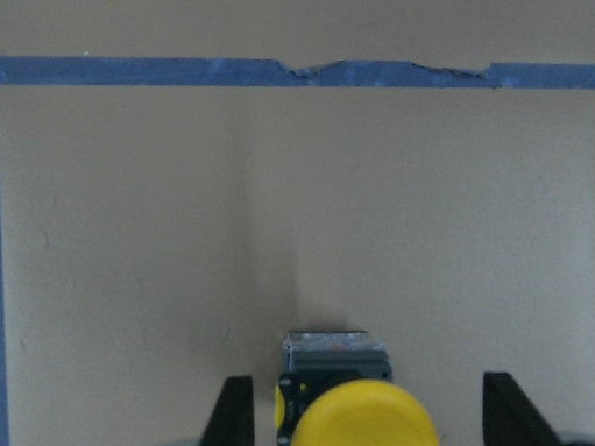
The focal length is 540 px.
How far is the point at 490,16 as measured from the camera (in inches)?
8.06

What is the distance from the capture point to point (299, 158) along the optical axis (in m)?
0.203

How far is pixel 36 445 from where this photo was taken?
20.4 cm

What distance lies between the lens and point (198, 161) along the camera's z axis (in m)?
0.200

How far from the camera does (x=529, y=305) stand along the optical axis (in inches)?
8.46

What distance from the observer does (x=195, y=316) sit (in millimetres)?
205

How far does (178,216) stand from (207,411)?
7.4cm

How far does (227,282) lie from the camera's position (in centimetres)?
20.5

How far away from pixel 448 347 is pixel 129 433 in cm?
12.5

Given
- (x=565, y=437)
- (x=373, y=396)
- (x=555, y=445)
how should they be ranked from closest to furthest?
(x=555, y=445) → (x=373, y=396) → (x=565, y=437)

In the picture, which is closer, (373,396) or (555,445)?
(555,445)

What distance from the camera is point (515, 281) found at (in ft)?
0.701

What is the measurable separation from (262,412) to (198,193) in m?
0.086

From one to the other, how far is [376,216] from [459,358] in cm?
6.6

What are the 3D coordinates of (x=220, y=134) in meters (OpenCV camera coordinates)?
(-0.028, -0.033, 0.200)

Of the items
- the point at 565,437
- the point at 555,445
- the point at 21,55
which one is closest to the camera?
the point at 555,445

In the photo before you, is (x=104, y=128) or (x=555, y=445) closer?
(x=555, y=445)

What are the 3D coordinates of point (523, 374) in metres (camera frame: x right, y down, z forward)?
(0.091, 0.061, 0.217)

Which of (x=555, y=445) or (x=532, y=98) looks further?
(x=532, y=98)

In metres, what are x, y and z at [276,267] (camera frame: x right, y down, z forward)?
(-0.008, 0.017, 0.206)

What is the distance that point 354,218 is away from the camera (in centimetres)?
20.7

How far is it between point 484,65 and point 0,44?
17.7 cm
